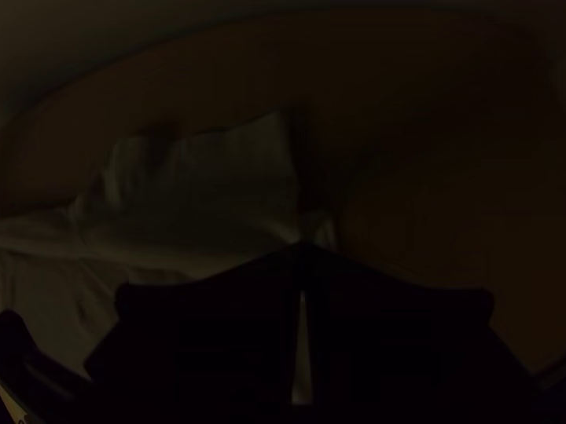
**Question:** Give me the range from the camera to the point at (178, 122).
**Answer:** It's about 20 centimetres away.

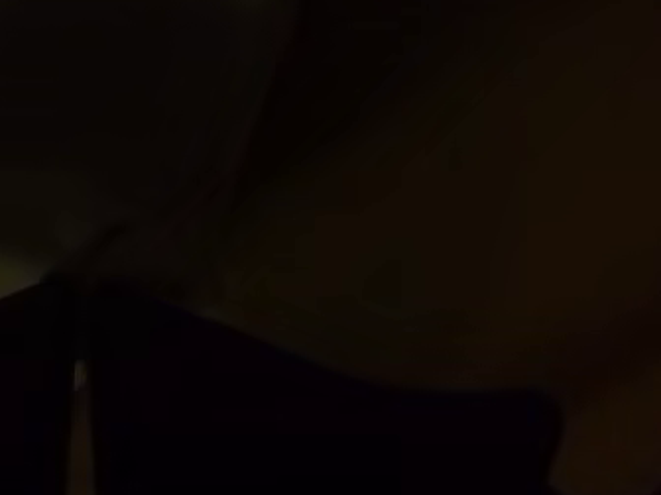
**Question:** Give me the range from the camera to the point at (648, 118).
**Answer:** It's about 21 centimetres away.

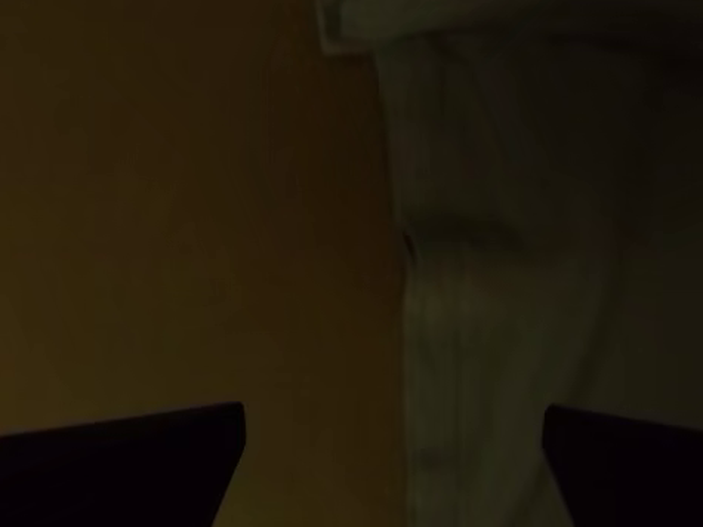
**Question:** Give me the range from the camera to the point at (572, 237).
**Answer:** It's about 21 centimetres away.

